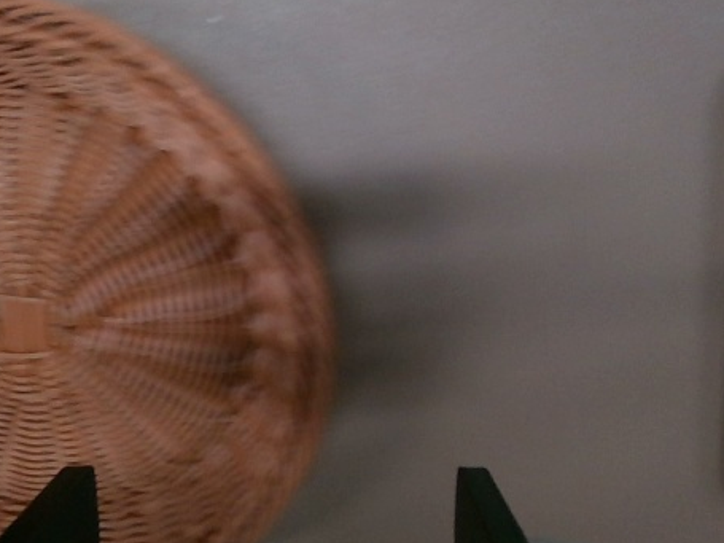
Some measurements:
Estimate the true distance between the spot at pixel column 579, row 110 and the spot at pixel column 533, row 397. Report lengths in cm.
around 15.0 centimetres
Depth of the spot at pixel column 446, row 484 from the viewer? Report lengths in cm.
around 35.0 centimetres
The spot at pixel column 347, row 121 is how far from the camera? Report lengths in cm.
around 29.4 centimetres
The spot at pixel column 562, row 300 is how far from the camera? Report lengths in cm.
around 32.5 centimetres
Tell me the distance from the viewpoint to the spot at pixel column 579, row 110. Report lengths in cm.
around 30.0 centimetres
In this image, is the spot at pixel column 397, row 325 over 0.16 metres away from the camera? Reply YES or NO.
YES
